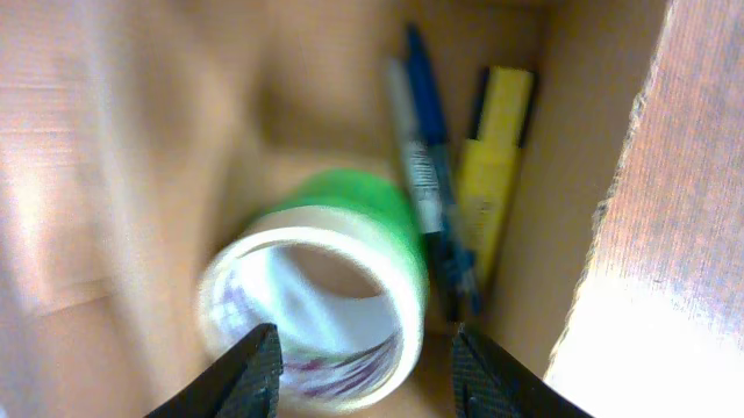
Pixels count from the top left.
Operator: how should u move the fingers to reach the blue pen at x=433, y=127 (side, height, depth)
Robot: 1.1 inches right, 1.1 inches up and 4.3 inches forward in the gripper frame.
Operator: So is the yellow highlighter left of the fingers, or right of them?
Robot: From what I can see, right.
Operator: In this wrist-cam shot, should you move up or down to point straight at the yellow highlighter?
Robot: That's a move up.
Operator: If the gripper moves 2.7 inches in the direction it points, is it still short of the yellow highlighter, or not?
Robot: yes
